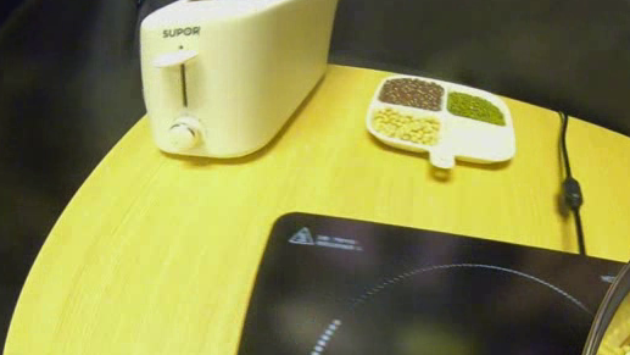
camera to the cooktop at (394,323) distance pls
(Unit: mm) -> Depth: 183 millimeters.
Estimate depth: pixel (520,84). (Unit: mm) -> Estimated at 458 millimeters.
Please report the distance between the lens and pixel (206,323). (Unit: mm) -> The depth is 230 millimeters.
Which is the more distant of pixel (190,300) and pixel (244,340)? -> Pixel (190,300).
